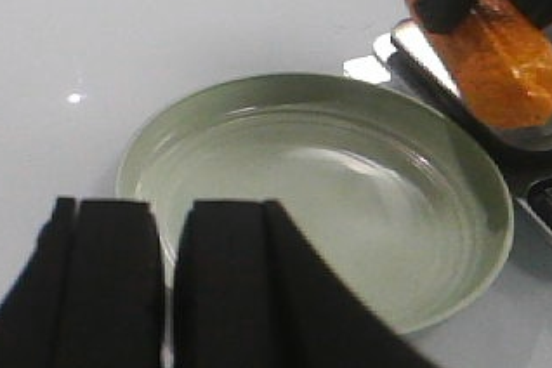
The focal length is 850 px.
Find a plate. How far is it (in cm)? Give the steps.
Position in the image: (396, 197)
Endpoints: (135, 138), (509, 243)
Span in pixels = sqrt((509 - 135)**2 + (243 - 138)**2) = 388 px
Real span ~ 19.7 cm
Depth = focal length * real span / span in pixels = 850 * 19.7 / 388 = 43.2 cm
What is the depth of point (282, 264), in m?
0.094
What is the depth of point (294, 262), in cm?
9.4
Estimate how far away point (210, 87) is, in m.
0.509
